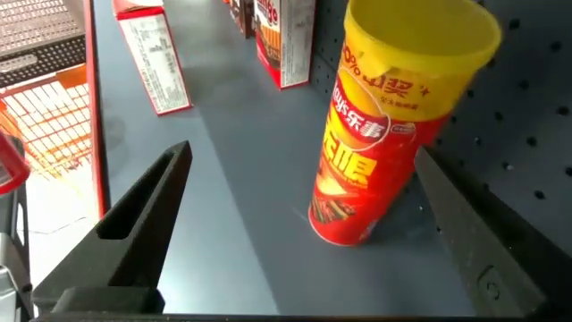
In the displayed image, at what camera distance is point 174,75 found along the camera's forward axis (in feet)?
1.152

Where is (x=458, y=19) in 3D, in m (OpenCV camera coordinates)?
(0.081, -0.065, 0.135)

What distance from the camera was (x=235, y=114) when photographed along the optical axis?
1.339 feet

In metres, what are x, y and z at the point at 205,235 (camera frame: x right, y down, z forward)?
(-0.080, 0.078, 0.296)

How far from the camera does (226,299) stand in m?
0.258

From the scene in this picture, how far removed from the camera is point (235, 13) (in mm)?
513

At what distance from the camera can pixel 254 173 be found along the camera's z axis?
34.6cm

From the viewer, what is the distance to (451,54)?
12.0 centimetres

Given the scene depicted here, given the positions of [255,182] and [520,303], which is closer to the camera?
[520,303]

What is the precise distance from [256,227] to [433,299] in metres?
0.176

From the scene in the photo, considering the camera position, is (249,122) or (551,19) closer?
(551,19)

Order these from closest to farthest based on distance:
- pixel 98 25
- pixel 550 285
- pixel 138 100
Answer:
pixel 550 285, pixel 138 100, pixel 98 25

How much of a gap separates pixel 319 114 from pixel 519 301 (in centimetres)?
35.9

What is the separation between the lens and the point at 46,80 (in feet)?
2.117

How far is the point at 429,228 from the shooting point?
29.3cm

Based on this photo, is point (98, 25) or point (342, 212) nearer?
point (342, 212)

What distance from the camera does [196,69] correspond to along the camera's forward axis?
0.467m

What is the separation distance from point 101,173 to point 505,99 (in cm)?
39.3

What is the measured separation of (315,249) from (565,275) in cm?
23.4

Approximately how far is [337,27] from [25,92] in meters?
0.700

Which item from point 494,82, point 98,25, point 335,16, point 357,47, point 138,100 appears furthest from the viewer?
point 98,25

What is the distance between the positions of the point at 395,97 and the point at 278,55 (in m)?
0.280

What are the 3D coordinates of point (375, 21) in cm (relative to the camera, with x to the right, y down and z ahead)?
(4.3, -6.4, 13.7)
